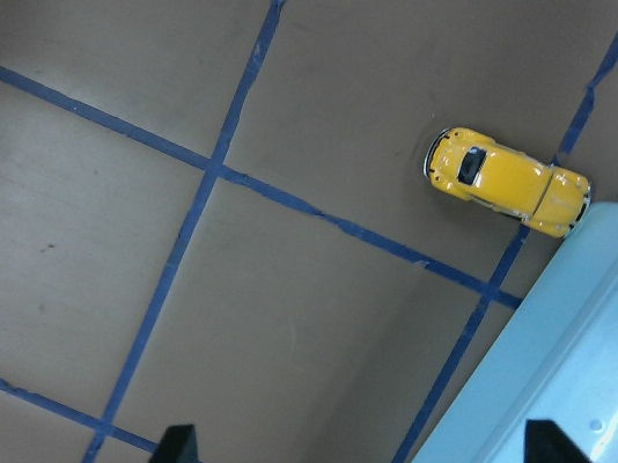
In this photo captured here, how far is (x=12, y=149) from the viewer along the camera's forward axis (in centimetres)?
41.5

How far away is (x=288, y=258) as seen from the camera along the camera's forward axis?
423 millimetres

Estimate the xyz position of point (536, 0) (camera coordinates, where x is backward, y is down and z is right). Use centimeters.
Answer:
(-38.3, -16.4, 16.2)

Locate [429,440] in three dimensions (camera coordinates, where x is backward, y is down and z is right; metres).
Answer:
(-0.436, 0.171, 0.099)

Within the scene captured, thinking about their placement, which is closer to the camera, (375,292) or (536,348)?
(536,348)

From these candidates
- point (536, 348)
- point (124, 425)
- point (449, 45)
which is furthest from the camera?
point (124, 425)

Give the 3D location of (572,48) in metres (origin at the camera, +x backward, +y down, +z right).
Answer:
(-0.388, -0.133, 0.190)

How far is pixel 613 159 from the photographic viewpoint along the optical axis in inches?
15.78

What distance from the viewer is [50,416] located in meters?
0.455

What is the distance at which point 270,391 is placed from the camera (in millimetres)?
443

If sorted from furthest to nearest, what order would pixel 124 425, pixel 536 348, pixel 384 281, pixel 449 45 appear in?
pixel 124 425, pixel 384 281, pixel 449 45, pixel 536 348

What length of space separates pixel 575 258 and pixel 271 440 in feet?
0.920

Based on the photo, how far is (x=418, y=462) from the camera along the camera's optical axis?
436 mm

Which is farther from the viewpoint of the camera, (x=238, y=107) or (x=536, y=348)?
(x=238, y=107)

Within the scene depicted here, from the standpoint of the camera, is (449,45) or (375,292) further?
(375,292)

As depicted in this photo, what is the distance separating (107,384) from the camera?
0.448 meters

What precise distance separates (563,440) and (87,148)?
15.08 inches

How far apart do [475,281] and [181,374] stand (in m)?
0.249

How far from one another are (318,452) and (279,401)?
2.24 inches

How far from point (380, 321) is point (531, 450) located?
0.292 metres

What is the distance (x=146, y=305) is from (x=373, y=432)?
215mm

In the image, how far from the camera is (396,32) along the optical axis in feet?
1.280

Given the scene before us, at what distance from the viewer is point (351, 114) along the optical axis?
0.401m
